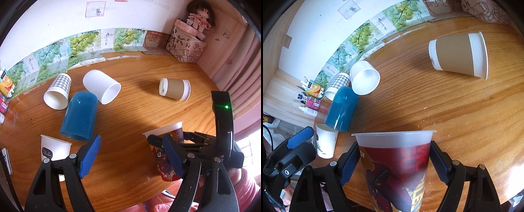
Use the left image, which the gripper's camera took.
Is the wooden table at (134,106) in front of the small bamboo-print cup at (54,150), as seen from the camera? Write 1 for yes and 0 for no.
0
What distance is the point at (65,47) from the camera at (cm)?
28.5 cm
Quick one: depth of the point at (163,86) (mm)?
257 mm
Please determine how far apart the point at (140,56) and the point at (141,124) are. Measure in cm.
31.0 cm
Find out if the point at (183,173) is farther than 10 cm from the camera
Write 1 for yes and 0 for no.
0
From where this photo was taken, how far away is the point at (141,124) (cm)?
24.3 cm
